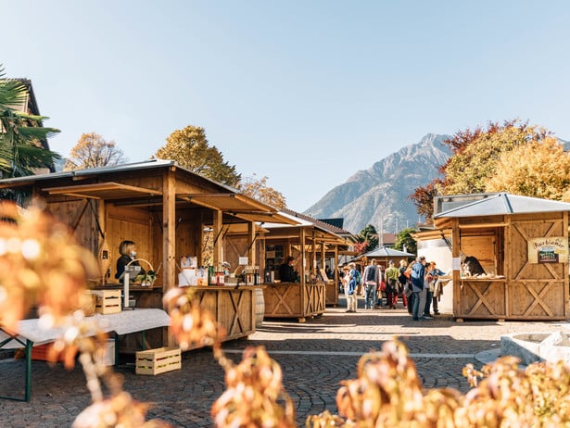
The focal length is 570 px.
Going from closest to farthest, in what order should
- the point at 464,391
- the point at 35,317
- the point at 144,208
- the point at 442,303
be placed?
the point at 464,391
the point at 35,317
the point at 144,208
the point at 442,303

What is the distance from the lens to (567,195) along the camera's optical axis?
975 inches

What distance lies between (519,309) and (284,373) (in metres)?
9.76

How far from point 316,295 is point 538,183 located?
47.4 feet

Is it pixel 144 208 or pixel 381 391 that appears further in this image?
pixel 144 208

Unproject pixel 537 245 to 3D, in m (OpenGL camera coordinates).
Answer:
(6.84, -0.84, -15.45)

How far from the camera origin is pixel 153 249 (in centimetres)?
1304

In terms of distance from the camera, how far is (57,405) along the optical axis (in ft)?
20.9

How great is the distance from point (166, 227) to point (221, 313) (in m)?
2.45

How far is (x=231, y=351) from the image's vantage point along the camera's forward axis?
34.6 ft

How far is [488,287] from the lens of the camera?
15820mm

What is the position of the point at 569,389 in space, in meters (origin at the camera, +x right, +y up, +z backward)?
(1.35, -0.84, -2.71)

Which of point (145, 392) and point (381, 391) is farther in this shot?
point (145, 392)

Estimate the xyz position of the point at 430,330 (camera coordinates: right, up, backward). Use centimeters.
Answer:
(359, -287, -1405)

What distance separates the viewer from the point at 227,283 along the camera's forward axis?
11602mm

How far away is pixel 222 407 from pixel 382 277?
27.5 meters

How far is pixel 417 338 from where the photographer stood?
12344 mm

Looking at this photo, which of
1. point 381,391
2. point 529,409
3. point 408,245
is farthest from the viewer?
point 408,245

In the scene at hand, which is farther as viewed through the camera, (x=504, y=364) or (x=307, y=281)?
(x=307, y=281)

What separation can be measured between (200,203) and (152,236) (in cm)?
238

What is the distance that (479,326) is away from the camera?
575 inches

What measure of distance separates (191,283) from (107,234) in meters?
2.44

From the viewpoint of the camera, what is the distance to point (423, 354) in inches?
391
